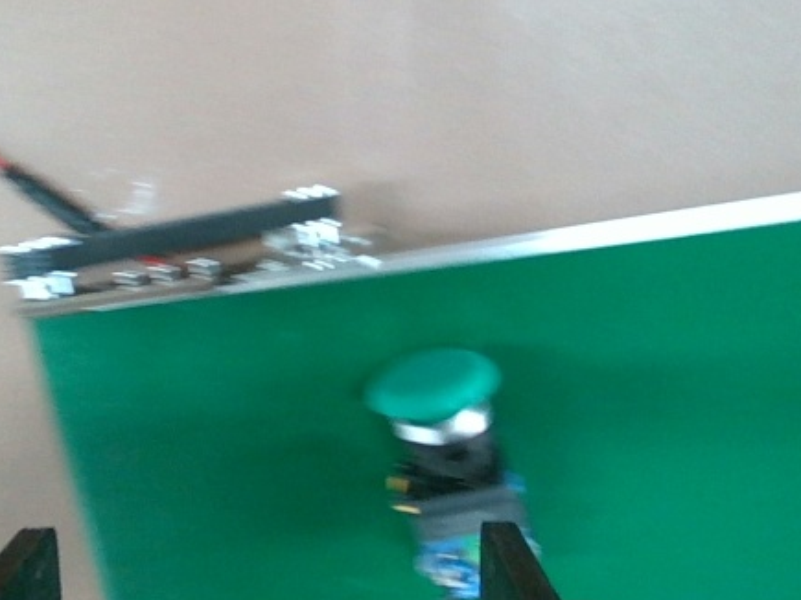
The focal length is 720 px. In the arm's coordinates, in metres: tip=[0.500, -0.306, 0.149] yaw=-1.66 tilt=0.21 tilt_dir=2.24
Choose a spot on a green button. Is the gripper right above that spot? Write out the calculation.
Green button: pixel (429, 383)
Where the gripper would land: (326, 392)
Gap right in the picture: about 0.035 m
Gap up in the picture: about 0.008 m
Picture right, in the arm's axes = (cos(yaw), sin(yaw)) = (cos(-1.66), sin(-1.66)) = (-0.089, -0.996)
Picture up, in the arm's axes = (-sin(yaw), cos(yaw)) = (0.996, -0.089)
Move = gap right * picture right + gap up * picture up = 0.035 * (-0.089, -0.996) + 0.008 * (0.996, -0.089) = (0.005, -0.036) m
New position = tip + move = (0.500, -0.306) + (0.005, -0.036) = (0.505, -0.342) m
Distance to move = sqrt(0.005^2 + (-0.036)^2) = 0.036 m
Lined up (within 0.02 m)? 0.036 >= 0.02, so no
